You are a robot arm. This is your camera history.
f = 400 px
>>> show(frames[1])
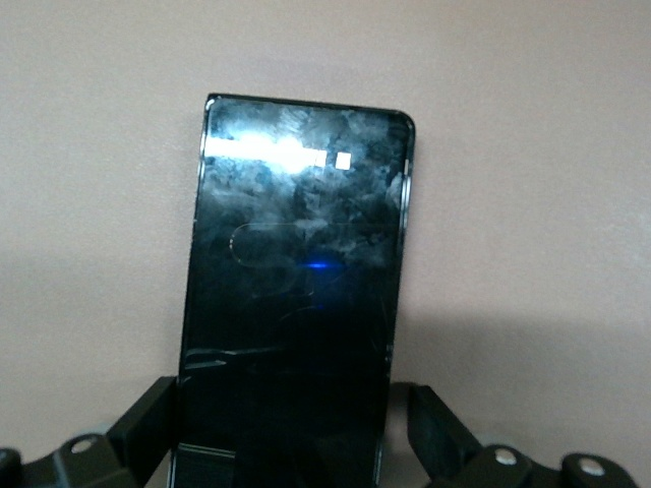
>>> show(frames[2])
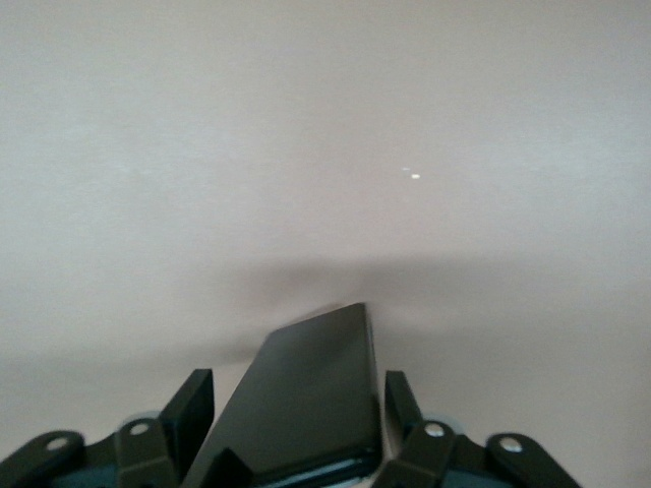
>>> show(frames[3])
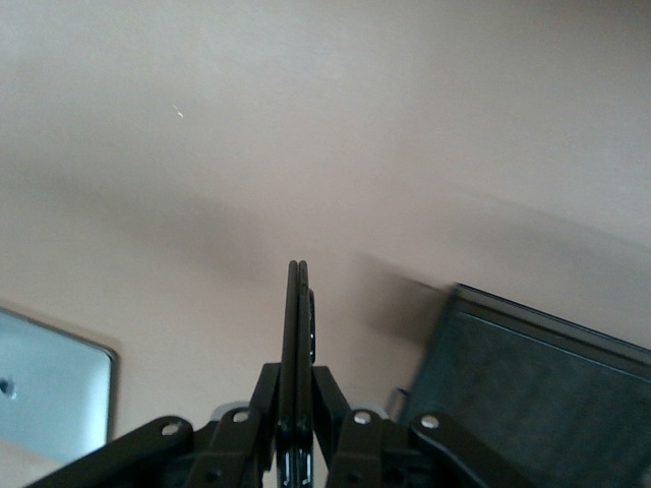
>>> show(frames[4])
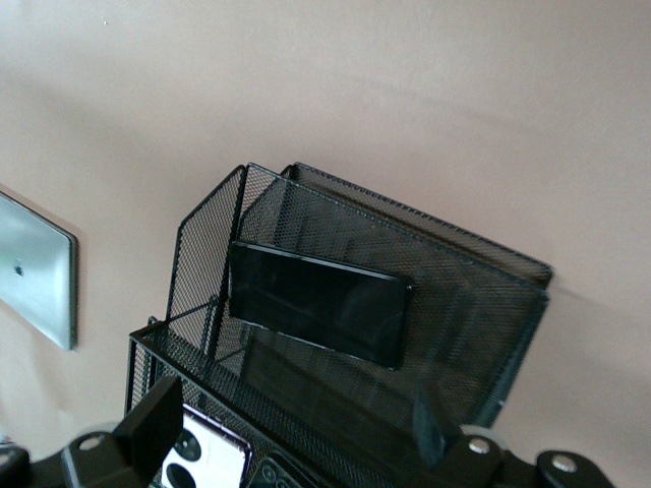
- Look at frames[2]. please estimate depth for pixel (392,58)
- 27.2 cm, roughly.
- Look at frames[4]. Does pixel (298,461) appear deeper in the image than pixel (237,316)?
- No
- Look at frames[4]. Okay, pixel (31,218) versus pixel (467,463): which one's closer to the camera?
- Pixel (467,463) is closest.
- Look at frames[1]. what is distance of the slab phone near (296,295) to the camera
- 12.8 cm from the camera.
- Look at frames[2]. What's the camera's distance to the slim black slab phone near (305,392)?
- Roughly 18.3 cm.
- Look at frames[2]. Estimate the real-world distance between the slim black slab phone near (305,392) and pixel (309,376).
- About 1.5 cm, straight-line.
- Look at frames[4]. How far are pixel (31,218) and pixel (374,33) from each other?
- They're about 61.3 cm apart.
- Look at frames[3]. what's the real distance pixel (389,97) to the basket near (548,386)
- They're about 31.9 cm apart.
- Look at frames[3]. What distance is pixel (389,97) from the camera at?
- It's about 34.7 cm away.
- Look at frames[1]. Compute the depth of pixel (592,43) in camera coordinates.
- Roughly 14.4 cm from the viewpoint.
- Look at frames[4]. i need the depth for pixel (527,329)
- Its depth is about 30.0 cm.
